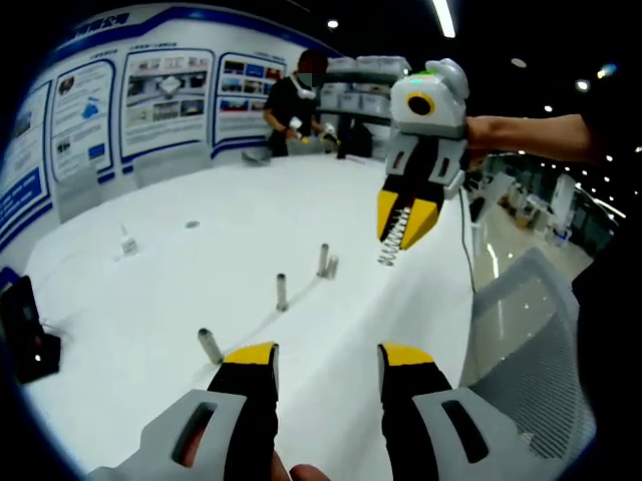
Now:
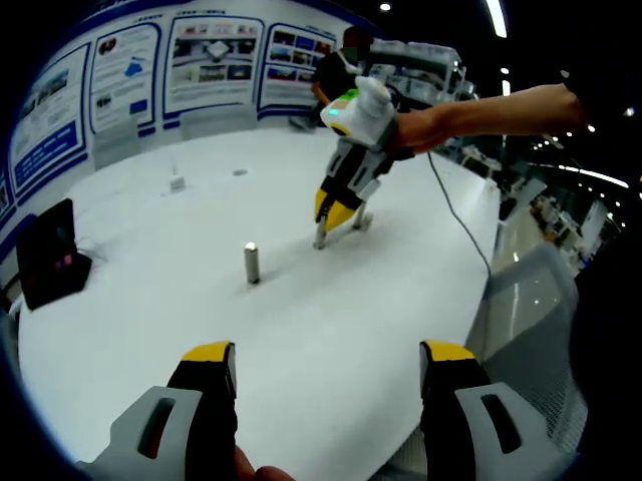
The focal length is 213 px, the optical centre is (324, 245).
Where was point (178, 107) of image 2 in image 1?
[134, 150]
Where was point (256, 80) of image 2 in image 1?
[209, 114]
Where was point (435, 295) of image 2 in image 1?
[421, 336]
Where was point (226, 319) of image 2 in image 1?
hidden
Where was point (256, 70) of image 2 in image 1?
[208, 104]
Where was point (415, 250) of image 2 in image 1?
[391, 287]
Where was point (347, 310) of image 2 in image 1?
[325, 379]
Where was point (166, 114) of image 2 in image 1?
[123, 158]
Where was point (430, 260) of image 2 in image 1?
[409, 295]
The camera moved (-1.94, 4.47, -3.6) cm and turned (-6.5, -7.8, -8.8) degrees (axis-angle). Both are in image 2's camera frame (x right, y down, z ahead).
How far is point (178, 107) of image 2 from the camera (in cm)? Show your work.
Match in image 1: (134, 150)
Lens distortion: too large to triangulate
Depth ≈ 129.5 cm
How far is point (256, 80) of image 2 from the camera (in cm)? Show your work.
Match in image 1: (209, 114)
Lens distortion: too large to triangulate
Depth ≈ 163.6 cm
